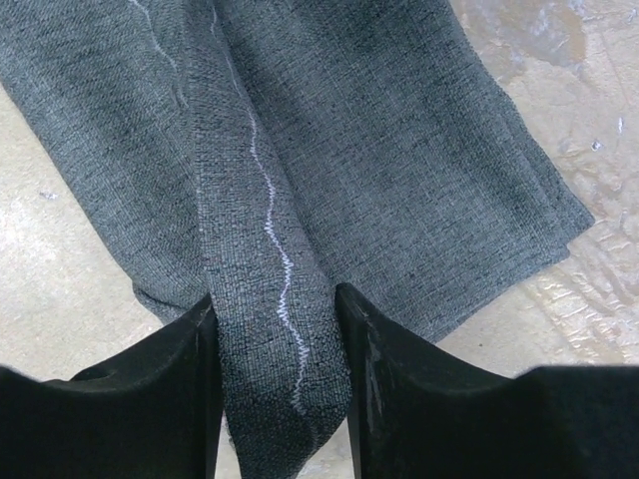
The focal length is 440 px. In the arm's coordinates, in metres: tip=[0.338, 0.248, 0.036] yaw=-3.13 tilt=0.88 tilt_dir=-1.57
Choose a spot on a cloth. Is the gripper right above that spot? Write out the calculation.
Cloth: at (291, 145)
Where the gripper would land: (284, 291)
Offset right in the image: about 0.003 m
Offset up in the image: about 0.053 m
Image right, in the arm's axes = (cos(yaw), sin(yaw)) = (cos(-3.13), sin(-3.13)) = (-1.000, -0.012)
Image up, in the arm's axes = (-sin(yaw), cos(yaw)) = (0.012, -1.000)
Move = offset right * image right + offset up * image up = 0.003 * (-1.000, -0.012) + 0.053 * (0.012, -1.000) = (-0.002, -0.053) m
Goal = tip + move = (0.338, 0.248) + (-0.002, -0.053) = (0.336, 0.195) m
Length of the move = sqrt((-0.002)^2 + (-0.053)^2) = 0.053 m
Lined up (within 0.02 m)? 0.053 >= 0.02, so no
